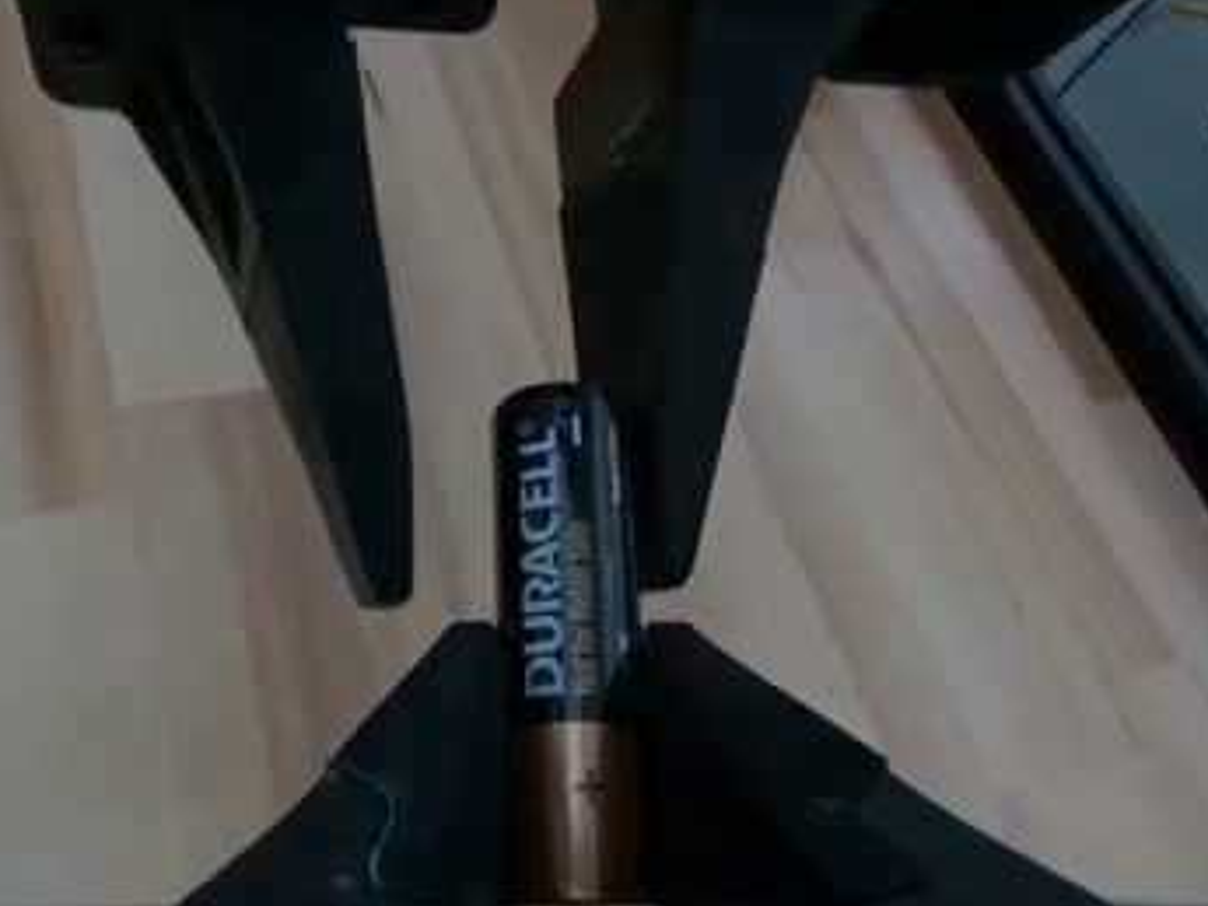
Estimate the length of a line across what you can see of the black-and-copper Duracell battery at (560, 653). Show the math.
Real size ~ 1.1 cm
Opposite edges: (513, 655), (636, 652)
Apparent size = sqrt((636 - 513)**2 + (655 - 652)**2) = 123 px
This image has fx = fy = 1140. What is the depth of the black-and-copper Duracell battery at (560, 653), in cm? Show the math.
Depth = focal length * real size / apparent size = 1140 * 1.1 / 123 = 10.2 cm
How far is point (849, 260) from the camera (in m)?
0.348
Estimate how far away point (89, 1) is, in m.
0.116
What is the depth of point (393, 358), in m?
0.105
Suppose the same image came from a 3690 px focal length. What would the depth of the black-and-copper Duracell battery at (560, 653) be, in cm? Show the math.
Depth = focal length * real size / apparent size = 3690 * 1.1 / 123 = 33.0 cm
